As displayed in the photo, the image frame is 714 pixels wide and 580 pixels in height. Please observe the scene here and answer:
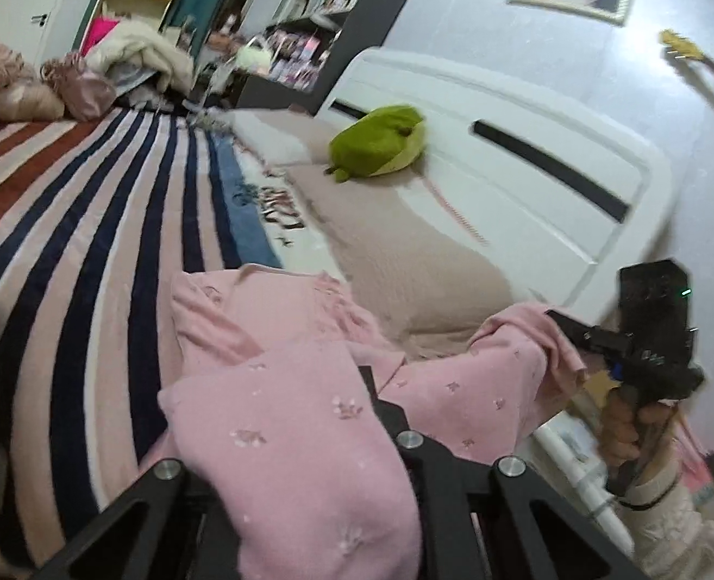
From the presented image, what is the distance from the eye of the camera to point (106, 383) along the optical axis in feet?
0.714

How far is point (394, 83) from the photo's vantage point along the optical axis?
1157 mm

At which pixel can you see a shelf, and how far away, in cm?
[318, 5], 159.2 cm

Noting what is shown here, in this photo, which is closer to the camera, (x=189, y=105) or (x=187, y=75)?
(x=189, y=105)

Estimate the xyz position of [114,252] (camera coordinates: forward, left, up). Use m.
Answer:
(0.352, 0.319, 0.049)

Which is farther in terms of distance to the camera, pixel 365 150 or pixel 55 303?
pixel 365 150

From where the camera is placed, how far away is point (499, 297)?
1.863 feet

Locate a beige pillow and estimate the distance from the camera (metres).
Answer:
(405,254), 0.561 metres

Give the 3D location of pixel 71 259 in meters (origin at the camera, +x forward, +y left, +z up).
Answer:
(0.296, 0.350, 0.038)

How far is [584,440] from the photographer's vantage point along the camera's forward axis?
1.495 feet

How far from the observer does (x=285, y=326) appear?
375 mm

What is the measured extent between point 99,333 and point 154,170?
0.525 m

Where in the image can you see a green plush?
(378, 143)

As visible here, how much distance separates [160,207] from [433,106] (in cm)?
93.7

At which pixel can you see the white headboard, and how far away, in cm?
(530, 140), 75.7 cm

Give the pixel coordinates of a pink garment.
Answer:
(286, 412)

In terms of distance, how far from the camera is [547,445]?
44.4 cm

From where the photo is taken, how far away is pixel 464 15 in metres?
1.027

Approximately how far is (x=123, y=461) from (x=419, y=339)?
1.305 feet

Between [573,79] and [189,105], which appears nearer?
[573,79]

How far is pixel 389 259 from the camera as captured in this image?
55.1cm

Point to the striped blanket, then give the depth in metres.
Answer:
(85, 260), 0.310 metres

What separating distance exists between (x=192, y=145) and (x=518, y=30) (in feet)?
4.077
